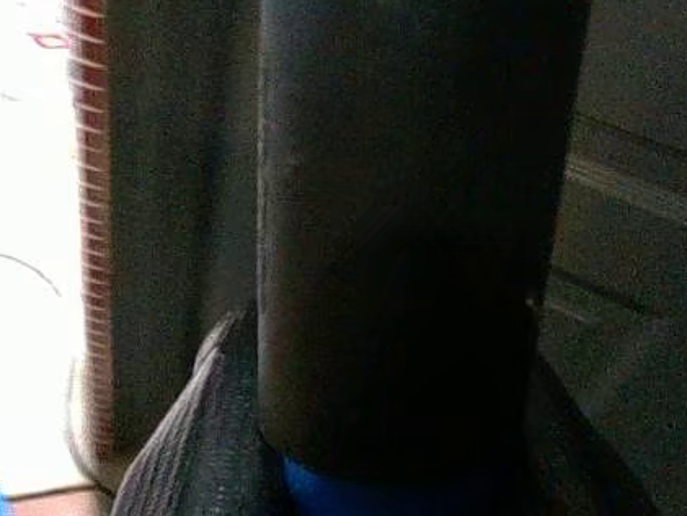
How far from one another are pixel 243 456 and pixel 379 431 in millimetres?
13

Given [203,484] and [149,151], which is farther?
[149,151]

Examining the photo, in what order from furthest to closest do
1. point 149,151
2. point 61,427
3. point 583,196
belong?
point 61,427
point 149,151
point 583,196

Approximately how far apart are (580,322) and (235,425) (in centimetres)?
49.7

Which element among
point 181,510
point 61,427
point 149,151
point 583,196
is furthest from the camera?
point 61,427

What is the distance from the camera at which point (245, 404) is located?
64mm

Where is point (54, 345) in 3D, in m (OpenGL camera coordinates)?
(-0.439, -0.133, -0.981)

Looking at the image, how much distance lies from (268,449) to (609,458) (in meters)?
0.033

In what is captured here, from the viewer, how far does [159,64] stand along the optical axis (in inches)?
19.39

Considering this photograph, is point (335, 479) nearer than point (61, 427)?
Yes

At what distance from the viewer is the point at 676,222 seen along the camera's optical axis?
0.451 metres

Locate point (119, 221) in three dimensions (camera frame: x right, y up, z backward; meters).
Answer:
(-0.202, 0.033, -0.589)

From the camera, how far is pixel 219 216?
595 millimetres

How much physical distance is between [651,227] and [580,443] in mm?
436

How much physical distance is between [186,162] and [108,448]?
47.8 cm

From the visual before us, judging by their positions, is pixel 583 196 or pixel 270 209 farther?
pixel 583 196

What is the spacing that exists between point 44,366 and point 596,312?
2.553 feet

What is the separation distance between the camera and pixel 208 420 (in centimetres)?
6.3

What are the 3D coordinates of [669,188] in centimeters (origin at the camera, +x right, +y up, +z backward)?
(20.9, 4.4, -44.1)

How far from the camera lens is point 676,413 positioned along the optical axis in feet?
1.764

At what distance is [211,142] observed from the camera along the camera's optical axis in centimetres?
54.3

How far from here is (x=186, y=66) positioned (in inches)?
19.56

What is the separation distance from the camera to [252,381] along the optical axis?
0.066 m
